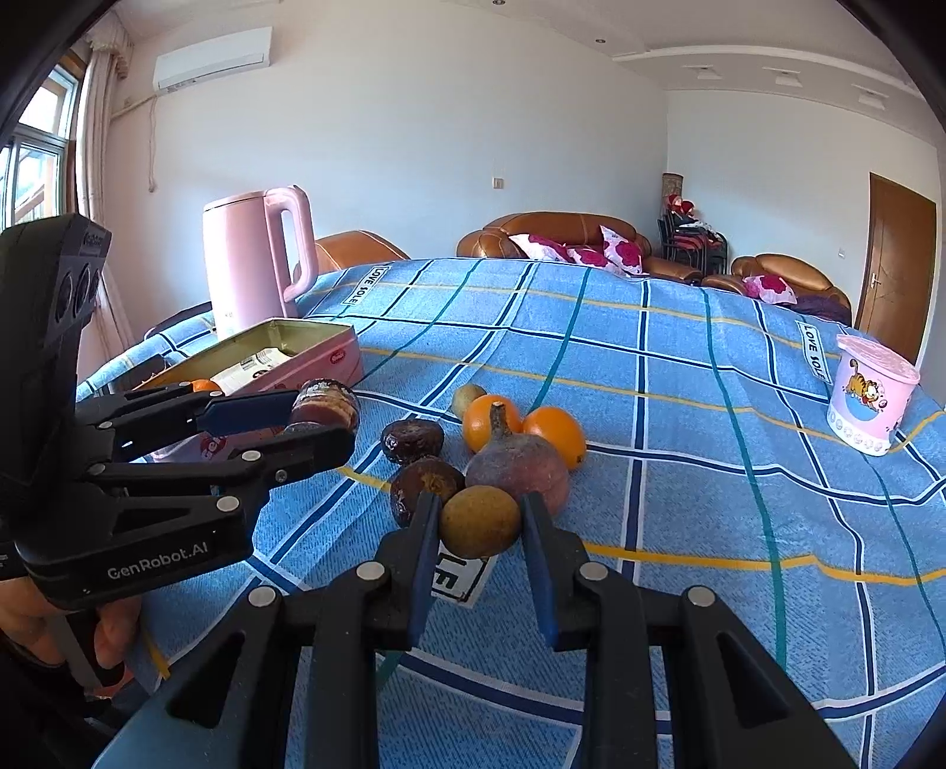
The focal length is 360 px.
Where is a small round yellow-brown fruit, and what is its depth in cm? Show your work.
Pixel: (480, 522)
Endpoints: (480, 485), (480, 557)
Apparent span = 557 − 485 = 72 px
Actual span ≈ 2.3 cm
Depth = focal length × actual span ÷ apparent span = 360 × 2.3 ÷ 72 = 11.5 cm
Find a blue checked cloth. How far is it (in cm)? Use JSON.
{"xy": [717, 476], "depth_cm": 18.3}
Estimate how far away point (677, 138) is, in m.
3.00
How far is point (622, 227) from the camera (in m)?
2.94
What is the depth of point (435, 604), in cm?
13.4
